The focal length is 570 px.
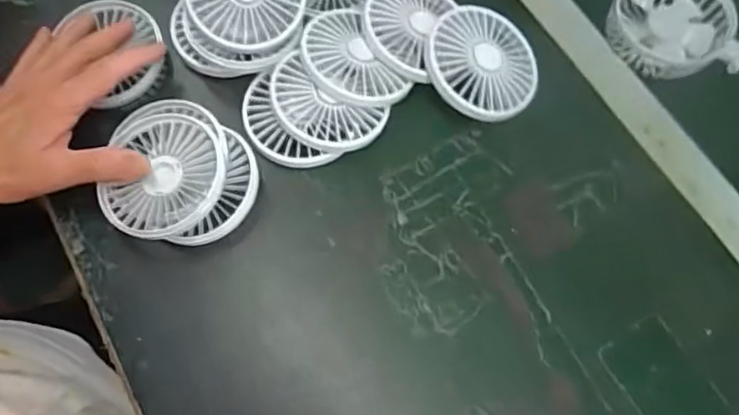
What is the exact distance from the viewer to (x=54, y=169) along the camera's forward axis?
357 mm

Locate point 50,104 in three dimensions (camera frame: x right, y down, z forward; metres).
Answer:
(-0.209, -0.067, 0.359)

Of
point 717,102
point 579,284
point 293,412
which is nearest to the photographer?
point 293,412

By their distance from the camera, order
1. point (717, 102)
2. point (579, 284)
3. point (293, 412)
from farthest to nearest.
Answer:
point (717, 102) > point (579, 284) > point (293, 412)

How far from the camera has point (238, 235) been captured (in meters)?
0.402

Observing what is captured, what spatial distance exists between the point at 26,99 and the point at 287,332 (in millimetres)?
232

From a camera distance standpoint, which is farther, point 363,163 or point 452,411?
point 363,163

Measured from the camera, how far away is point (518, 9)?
48.6cm

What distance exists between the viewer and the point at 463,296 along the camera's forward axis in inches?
15.46

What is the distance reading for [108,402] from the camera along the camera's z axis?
383mm

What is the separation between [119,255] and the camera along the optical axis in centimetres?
39.3

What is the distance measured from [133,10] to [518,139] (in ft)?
1.028

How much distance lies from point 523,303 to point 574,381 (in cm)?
5.8

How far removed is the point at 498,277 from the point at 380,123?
0.451 feet

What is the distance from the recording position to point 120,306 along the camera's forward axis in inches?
14.82

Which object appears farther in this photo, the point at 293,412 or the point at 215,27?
the point at 215,27

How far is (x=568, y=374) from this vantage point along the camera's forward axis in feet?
1.229

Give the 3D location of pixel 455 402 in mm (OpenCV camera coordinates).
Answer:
(54, 124, 363)

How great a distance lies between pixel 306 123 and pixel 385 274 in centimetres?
12.3

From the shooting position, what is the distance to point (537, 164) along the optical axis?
1.418ft

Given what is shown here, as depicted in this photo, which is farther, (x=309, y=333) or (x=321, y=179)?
(x=321, y=179)

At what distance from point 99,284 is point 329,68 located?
0.223 meters

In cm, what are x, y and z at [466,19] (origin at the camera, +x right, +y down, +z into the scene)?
(6.9, -13.7, 44.5)
